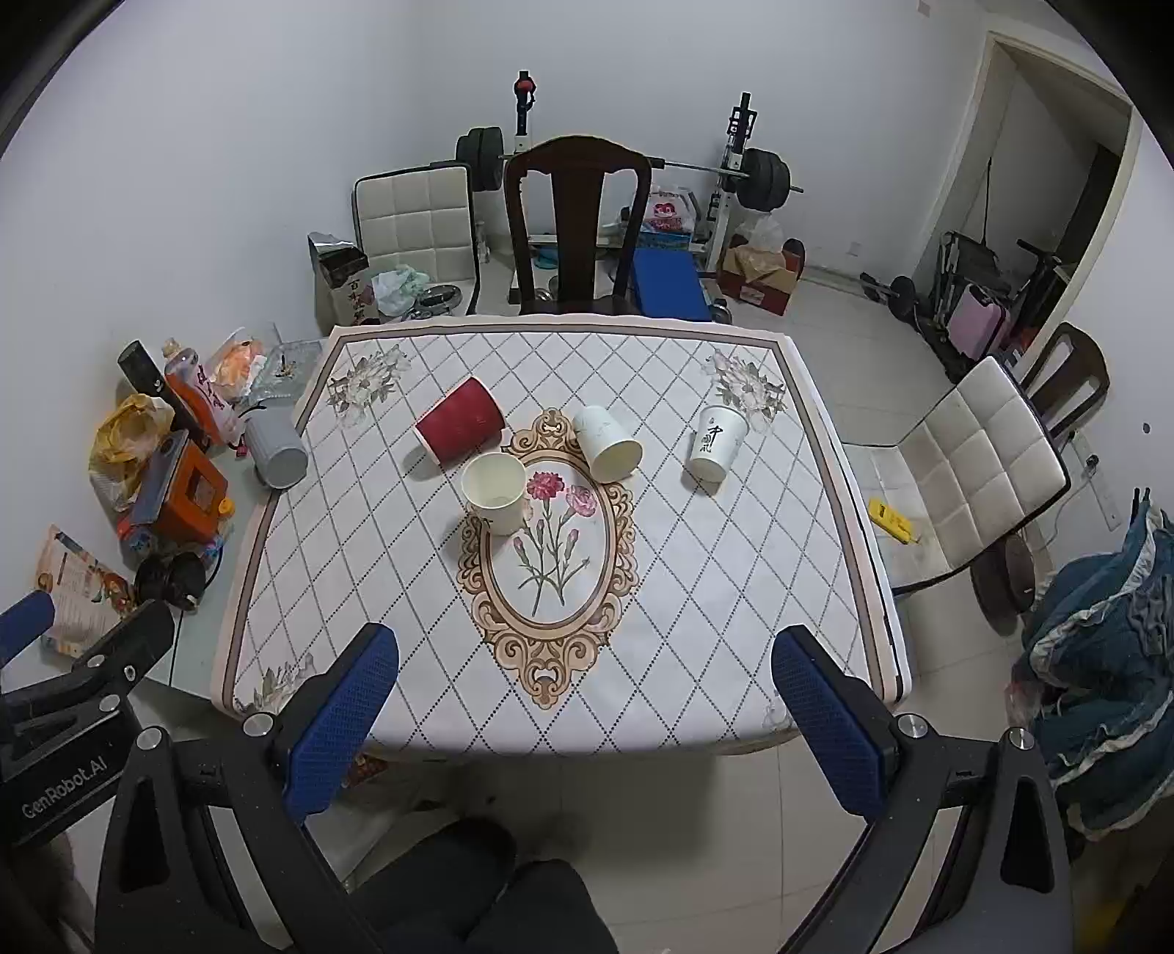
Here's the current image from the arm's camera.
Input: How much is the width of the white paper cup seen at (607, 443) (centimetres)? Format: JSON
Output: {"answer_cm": 6.4}
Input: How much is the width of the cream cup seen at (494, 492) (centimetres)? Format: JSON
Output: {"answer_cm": 7.4}
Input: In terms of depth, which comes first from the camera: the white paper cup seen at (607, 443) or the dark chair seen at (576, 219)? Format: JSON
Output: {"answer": "white paper cup"}
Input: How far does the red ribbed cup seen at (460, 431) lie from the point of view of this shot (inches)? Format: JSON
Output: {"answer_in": 22.4}
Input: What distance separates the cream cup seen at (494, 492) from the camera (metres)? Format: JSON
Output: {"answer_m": 0.503}
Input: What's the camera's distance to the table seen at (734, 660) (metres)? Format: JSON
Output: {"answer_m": 0.479}
